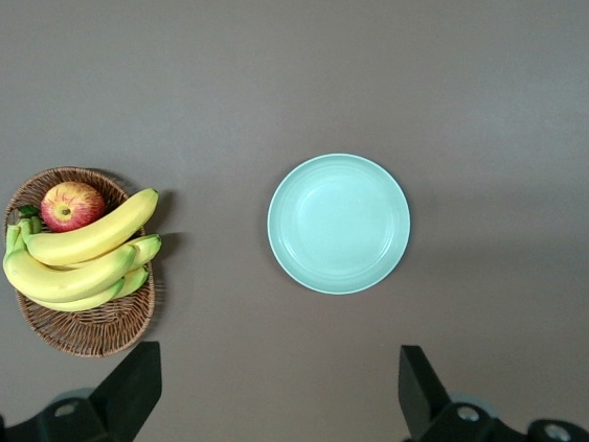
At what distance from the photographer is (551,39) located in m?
0.533

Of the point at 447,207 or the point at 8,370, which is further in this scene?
the point at 8,370

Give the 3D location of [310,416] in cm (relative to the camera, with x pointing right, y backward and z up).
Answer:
(2.5, -63.3, -30.5)

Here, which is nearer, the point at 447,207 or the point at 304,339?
the point at 447,207

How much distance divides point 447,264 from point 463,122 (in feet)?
0.670

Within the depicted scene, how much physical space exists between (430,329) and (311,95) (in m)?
0.385

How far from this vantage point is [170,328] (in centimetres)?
62.6

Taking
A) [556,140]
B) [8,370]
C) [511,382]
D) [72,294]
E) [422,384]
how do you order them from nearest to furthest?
[422,384] < [72,294] < [556,140] < [511,382] < [8,370]

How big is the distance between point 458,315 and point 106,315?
0.529 m

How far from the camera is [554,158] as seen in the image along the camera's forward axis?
0.555 meters

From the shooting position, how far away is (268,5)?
1.801ft

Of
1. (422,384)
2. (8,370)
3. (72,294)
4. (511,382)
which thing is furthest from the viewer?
(8,370)

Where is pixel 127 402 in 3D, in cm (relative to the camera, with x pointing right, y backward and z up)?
(-5.1, -12.5, -5.5)

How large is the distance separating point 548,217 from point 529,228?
30mm

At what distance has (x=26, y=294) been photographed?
0.521 meters

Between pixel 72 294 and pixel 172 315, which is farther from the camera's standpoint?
pixel 172 315

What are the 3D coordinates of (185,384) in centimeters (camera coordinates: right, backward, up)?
(-16.9, -63.8, -25.4)

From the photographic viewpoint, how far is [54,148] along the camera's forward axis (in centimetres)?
59.5

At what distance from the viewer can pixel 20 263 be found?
1.719 feet

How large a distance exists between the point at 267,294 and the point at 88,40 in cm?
44.2

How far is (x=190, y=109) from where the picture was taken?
576 mm

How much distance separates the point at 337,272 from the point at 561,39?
444mm

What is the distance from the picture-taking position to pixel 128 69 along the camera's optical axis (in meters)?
0.572
